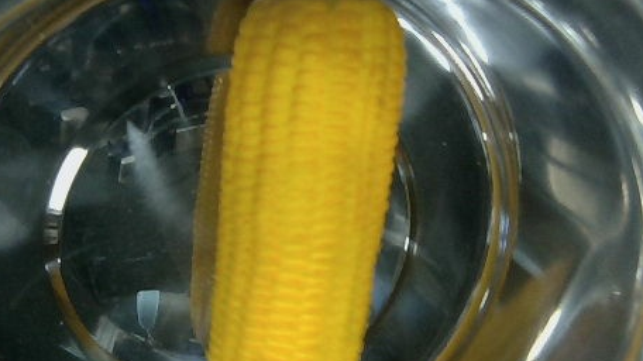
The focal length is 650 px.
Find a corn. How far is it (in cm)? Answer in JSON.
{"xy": [309, 137], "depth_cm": 15.6}
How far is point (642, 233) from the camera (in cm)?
17.5
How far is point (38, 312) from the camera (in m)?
0.24
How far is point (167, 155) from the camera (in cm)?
24.6
